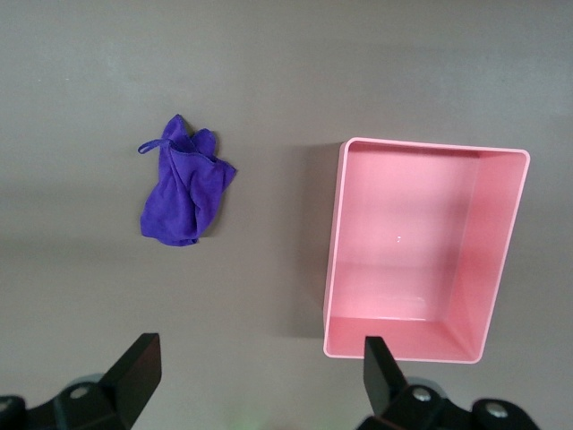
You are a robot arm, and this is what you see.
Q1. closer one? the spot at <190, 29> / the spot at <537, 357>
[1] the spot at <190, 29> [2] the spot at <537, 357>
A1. 1

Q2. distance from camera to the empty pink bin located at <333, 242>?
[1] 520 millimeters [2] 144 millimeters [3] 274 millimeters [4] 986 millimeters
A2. 1

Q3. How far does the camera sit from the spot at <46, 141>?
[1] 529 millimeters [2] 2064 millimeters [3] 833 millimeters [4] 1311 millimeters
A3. 1

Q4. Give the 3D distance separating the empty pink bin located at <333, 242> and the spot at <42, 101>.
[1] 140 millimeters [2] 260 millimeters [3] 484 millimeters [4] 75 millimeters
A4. 3

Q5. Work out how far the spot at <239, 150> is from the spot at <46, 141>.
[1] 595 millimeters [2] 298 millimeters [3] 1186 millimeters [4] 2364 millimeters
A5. 2

